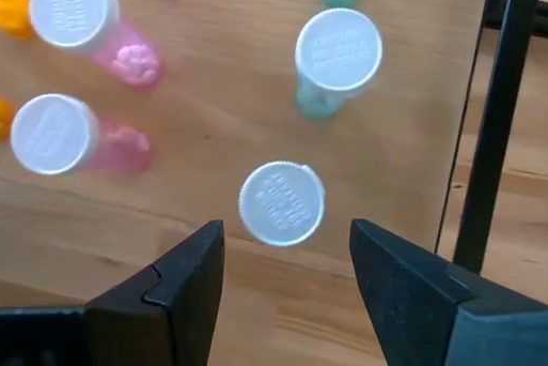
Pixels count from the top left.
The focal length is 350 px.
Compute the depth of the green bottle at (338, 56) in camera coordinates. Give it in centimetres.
10.5 cm.

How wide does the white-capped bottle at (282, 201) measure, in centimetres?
2.4 cm.

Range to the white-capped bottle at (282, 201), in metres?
0.097 m.

